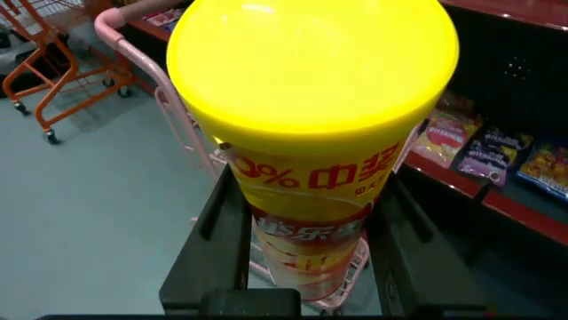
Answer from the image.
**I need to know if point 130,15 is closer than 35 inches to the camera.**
Yes.

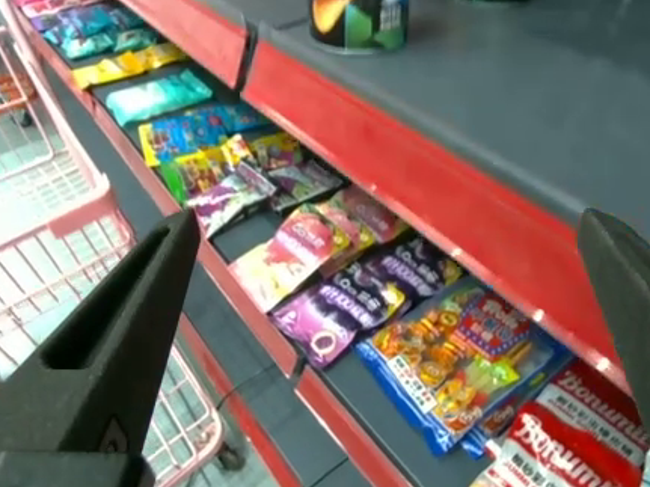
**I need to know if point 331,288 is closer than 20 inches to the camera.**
No.

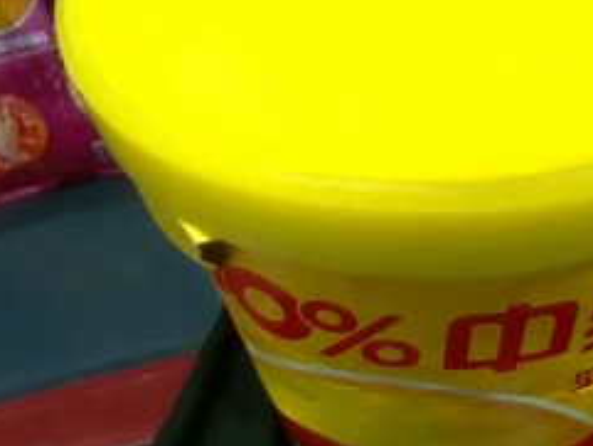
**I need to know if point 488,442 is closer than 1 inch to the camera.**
No.

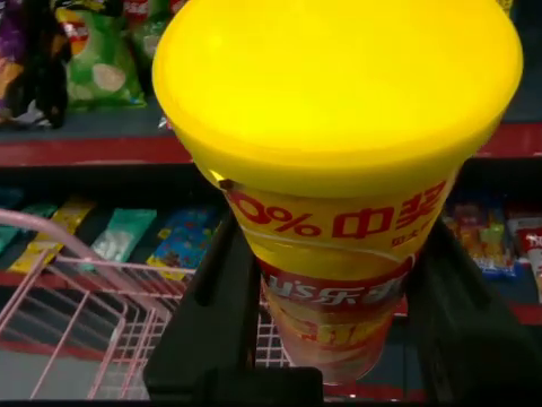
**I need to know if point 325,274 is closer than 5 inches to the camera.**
Yes.

